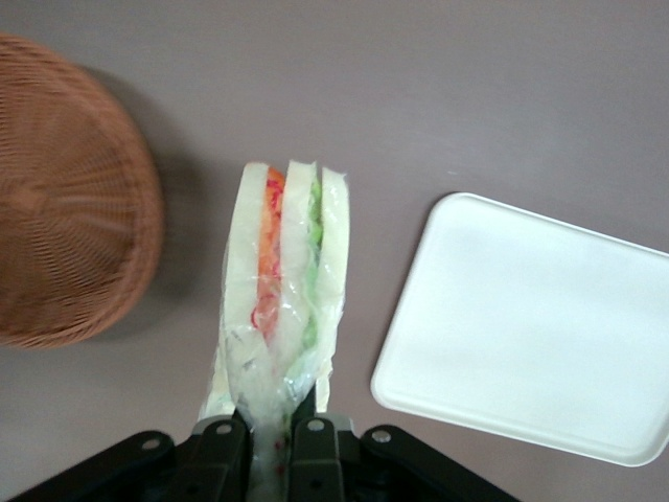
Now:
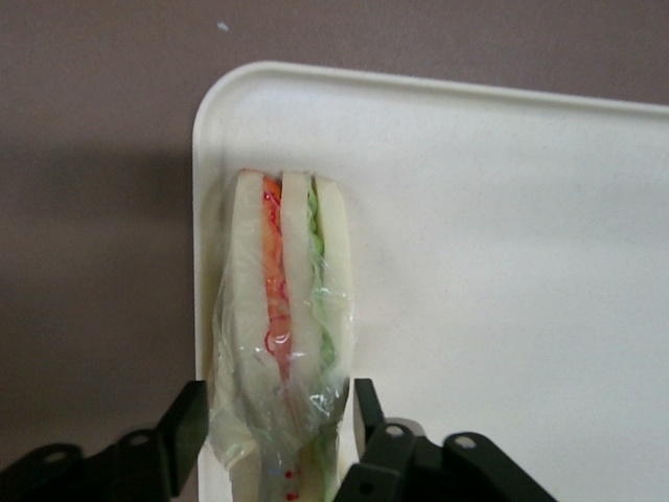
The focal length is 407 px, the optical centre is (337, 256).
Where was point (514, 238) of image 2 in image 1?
[555, 288]
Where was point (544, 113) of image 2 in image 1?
[579, 235]
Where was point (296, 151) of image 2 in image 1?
[468, 230]
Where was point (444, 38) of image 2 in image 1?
[543, 196]
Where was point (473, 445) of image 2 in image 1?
on the gripper
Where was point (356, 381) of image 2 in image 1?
on the gripper
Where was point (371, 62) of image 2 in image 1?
[510, 200]
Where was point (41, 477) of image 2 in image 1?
on the gripper
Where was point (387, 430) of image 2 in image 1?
on the gripper
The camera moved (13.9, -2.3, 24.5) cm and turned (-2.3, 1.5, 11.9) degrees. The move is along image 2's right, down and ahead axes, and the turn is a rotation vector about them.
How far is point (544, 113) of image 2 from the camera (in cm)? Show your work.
Match in image 1: (579, 235)
Lens distortion: small
With the camera's turn undone = (579, 235) rotated by (2.3, -1.5, -11.9) degrees = (555, 171)
Shift in y = 171 − 113 = 58 px
Pixels from centre = 171 − 256 = -85 px
Depth = (focal length × move down − pixels from centre × move ahead) ÷ shift = (407 × (-2.3) − (-85) × 24.5) ÷ 58 = (-936.1 − (-2082.5)) ÷ 58 = 1146.4 ÷ 58 = 19.8 cm
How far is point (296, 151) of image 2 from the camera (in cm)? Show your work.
Match in image 1: (468, 230)
Lens distortion: small
With the camera's turn undone = (468, 230) rotated by (2.3, -1.5, -11.9) degrees = (447, 189)
Shift in x = 447 − 296 = 151 px
Pixels from centre = 447 − 337 = 110 px
Depth = (focal length × move right − pixels from centre × move ahead) ÷ shift = (407 × 13.9 − 110 × 24.5) ÷ 151 = (5657.3 − 2695) ÷ 151 = 2962.3 ÷ 151 = 19.6 cm
